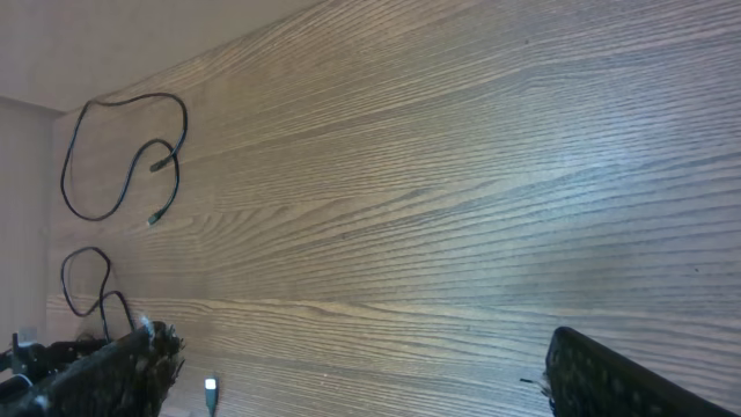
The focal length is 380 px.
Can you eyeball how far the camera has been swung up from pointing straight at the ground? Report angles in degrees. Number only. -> 28
